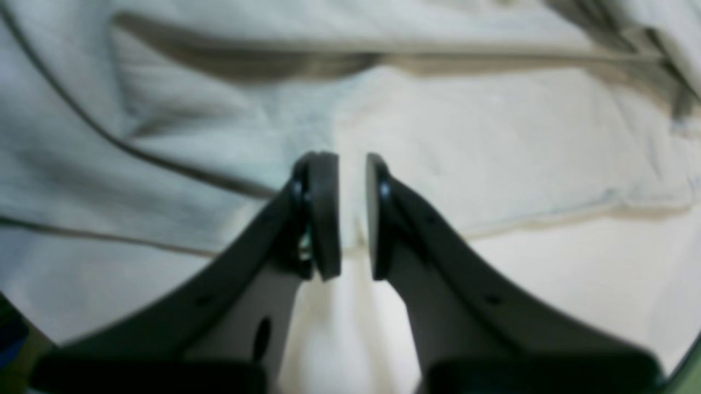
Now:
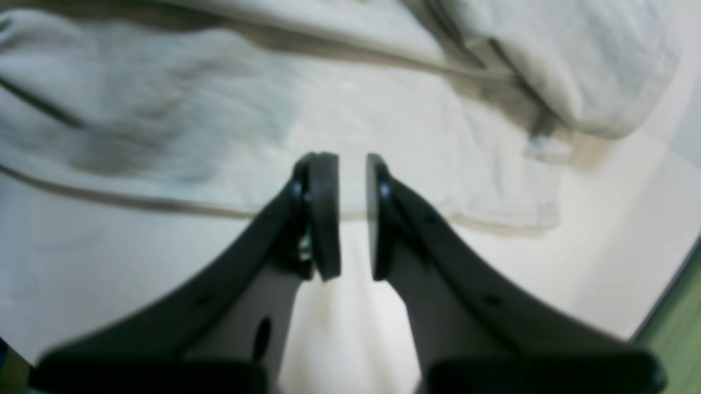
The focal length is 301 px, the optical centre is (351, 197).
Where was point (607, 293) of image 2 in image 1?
[691, 320]
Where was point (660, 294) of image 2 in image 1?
out of view
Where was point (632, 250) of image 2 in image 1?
out of view
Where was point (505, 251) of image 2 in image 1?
[584, 266]
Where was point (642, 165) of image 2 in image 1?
out of view
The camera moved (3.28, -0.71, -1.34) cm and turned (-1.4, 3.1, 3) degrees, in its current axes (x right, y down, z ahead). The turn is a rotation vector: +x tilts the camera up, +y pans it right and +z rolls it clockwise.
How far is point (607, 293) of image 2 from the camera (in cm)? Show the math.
Same point in image 1: (691, 320)
Lens distortion: too large to triangulate
Depth by eye ~ 24.7 cm
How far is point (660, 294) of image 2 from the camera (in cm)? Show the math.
Same point in image 1: out of view, so can't triangulate
Depth by eye ~ 25.9 cm
